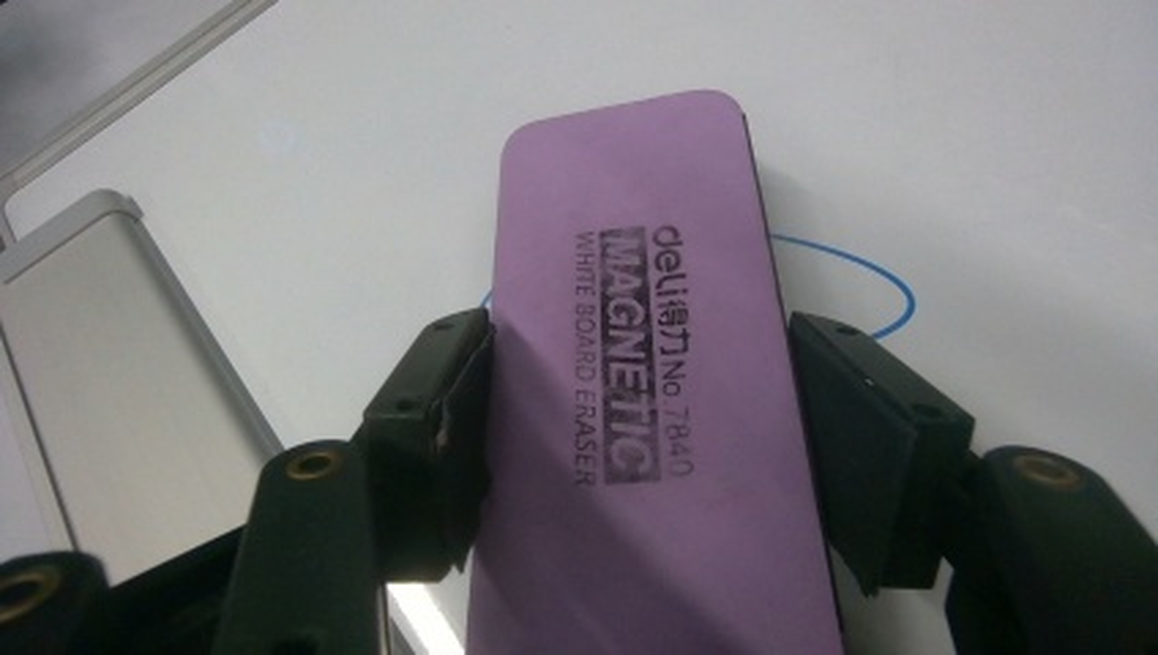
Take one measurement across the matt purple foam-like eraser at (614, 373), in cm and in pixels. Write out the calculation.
True size: about 4.2 cm
Endpoints: (495, 373), (790, 373)
Size in pixels = 790 - 495 = 295 px
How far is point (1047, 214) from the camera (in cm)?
12.3
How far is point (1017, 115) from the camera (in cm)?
13.5
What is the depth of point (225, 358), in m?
0.159
